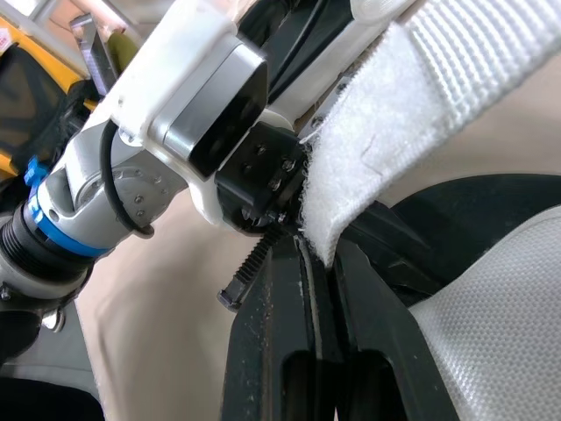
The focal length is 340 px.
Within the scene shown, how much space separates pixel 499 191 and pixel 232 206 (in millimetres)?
109

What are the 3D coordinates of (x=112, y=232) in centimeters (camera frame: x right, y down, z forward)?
(-10.0, 1.2, 20.4)

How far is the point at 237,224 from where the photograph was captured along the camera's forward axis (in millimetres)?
165

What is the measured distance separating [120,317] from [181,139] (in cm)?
24.6

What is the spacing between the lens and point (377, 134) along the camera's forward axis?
2.36 inches

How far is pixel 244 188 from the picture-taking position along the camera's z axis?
0.141 m

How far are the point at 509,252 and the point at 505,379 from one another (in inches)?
1.58

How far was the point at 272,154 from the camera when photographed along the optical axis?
142 mm

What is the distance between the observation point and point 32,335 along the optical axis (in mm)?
250

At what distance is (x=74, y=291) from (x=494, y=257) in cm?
25.8

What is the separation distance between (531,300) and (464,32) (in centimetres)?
7.4

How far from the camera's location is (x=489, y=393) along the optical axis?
0.276 ft

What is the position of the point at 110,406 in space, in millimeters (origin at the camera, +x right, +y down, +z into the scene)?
(-119, 135, 238)

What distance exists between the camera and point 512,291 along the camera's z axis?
95 millimetres

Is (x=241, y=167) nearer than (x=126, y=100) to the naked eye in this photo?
No

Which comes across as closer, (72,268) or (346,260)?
(346,260)

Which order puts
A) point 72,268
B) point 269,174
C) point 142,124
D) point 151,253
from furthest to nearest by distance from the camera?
point 151,253
point 72,268
point 269,174
point 142,124

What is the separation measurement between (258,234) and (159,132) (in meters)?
0.083

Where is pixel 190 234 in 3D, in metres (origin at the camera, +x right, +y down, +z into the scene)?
(-0.075, 0.018, 0.286)

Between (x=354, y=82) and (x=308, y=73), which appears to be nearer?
(x=354, y=82)

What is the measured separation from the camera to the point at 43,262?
20.4 cm

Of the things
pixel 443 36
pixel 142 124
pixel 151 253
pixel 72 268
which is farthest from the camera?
pixel 151 253

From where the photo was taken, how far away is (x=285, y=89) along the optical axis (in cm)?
24.6
